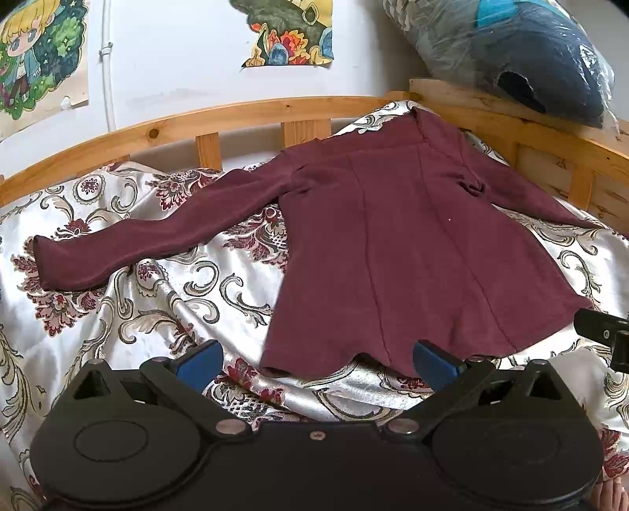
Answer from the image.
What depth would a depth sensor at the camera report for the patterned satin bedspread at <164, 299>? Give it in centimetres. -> 27.3
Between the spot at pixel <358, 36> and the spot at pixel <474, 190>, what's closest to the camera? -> spot at pixel <474, 190>
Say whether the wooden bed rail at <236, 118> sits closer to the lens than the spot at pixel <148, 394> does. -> no
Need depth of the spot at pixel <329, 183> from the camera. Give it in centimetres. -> 45.7
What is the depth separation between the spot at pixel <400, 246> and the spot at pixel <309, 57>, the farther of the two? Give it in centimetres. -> 21.3
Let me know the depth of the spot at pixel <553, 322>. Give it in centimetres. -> 24.5
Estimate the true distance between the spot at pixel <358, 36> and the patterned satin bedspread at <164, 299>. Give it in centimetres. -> 76.7
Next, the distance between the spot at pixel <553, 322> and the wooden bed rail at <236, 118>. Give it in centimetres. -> 62.1
